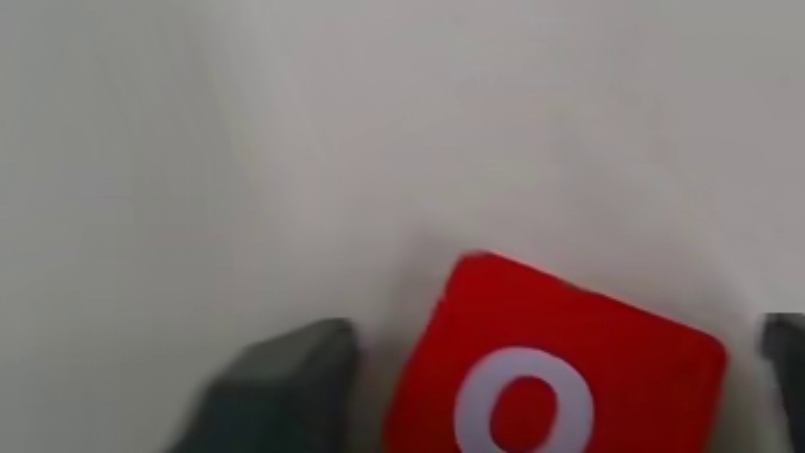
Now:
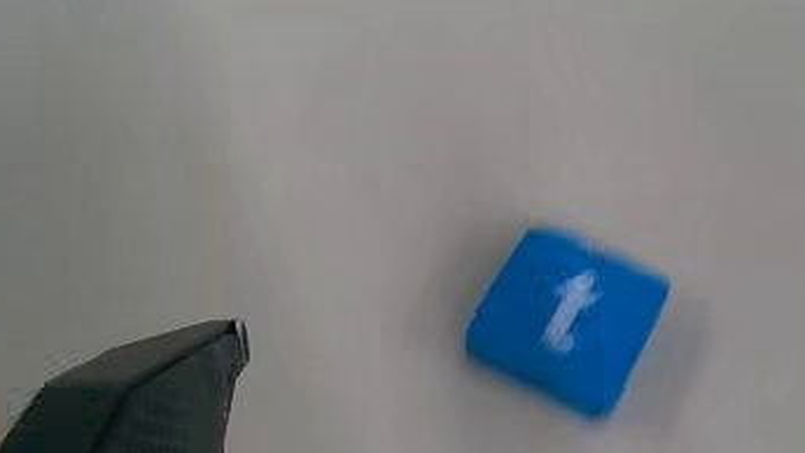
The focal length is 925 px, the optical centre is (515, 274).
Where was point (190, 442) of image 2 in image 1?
on the gripper
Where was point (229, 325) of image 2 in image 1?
on the gripper
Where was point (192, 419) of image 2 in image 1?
on the gripper
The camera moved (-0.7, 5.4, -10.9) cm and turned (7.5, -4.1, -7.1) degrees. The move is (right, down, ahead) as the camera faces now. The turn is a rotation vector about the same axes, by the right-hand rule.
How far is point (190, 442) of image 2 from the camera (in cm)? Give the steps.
Same point in image 1: it moves with the camera, so can't triangulate
Depth ≈ 8.6 cm
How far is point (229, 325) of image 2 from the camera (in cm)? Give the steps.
Same point in image 1: it moves with the camera, so can't triangulate
Depth ≈ 10.3 cm
